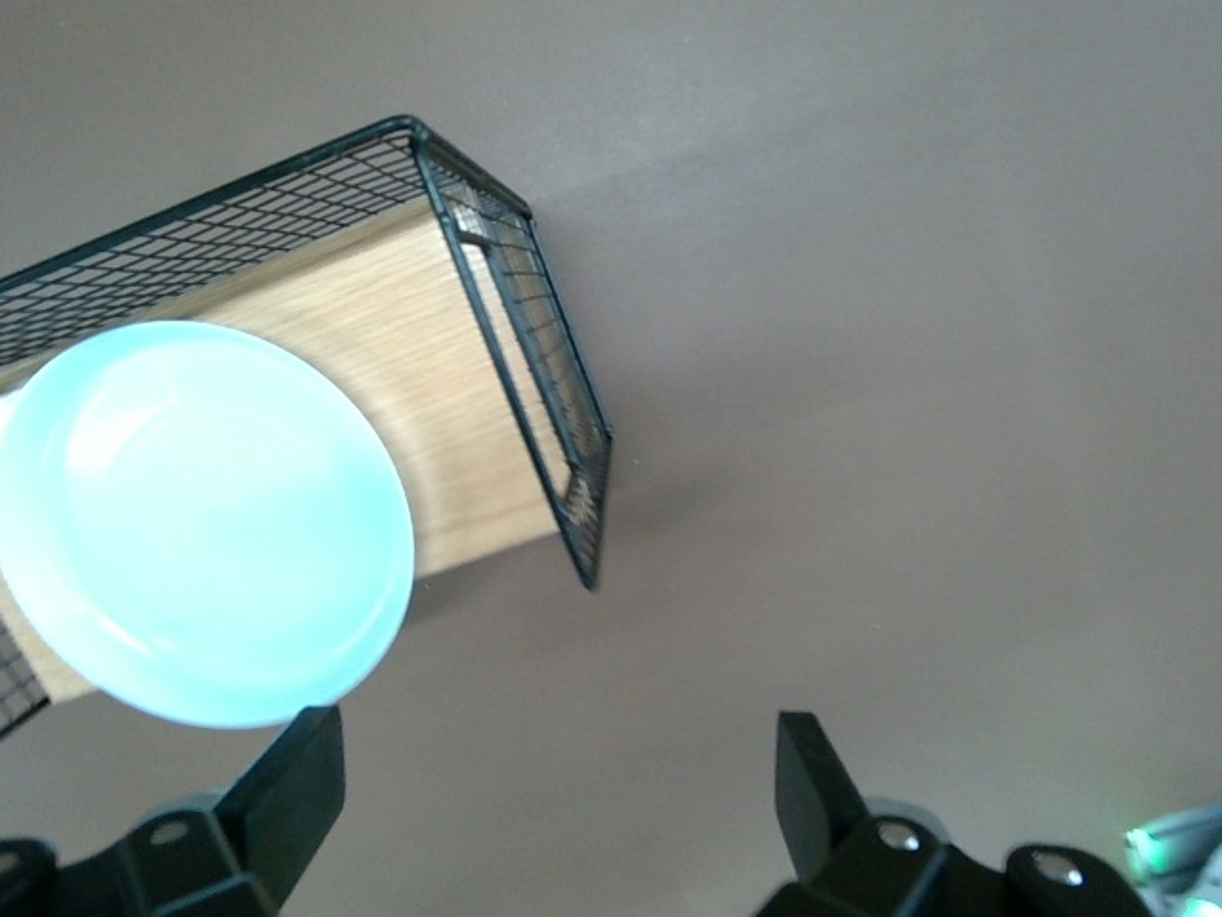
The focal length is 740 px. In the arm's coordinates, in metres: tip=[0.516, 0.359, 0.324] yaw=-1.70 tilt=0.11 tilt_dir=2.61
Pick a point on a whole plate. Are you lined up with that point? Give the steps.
Whole plate: pixel (210, 553)
Spot straight below the gripper: (615, 444)
Offset right in the image ≈ -0.181 m
Offset up in the image ≈ -0.017 m
Image right, in the arm's axes = (cos(yaw), sin(yaw)) = (cos(-1.70), sin(-1.70)) = (-0.129, -0.992)
Image up, in the arm's axes = (-sin(yaw), cos(yaw)) = (0.992, -0.129)
Move = offset right × image right + offset up × image up = -0.181 × (-0.129, -0.992) + (-0.017) × (0.992, -0.129) = (0.006, 0.182) m
Target = tip + move = (0.516, 0.359) + (0.006, 0.182) = (0.522, 0.541) m
Length of the move = √(0.006² + 0.182²) = 0.182 m
Lined up (within 0.02 m)? 0.182 ≥ 0.02, so no
